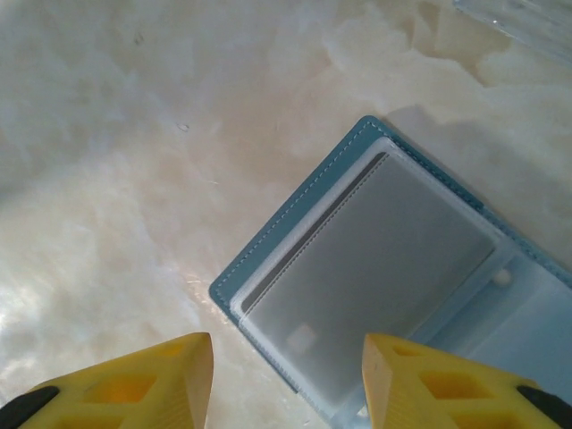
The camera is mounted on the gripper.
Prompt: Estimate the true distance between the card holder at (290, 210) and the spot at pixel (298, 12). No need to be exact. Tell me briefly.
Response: 4 in

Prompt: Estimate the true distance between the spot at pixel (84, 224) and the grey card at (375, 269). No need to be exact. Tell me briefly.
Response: 6 in

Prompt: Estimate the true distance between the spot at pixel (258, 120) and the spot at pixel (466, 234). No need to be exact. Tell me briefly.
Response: 4 in

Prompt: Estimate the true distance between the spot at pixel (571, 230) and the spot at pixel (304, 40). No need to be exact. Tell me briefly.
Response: 5 in

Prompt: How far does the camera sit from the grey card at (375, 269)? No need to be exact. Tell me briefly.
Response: About 5 in.

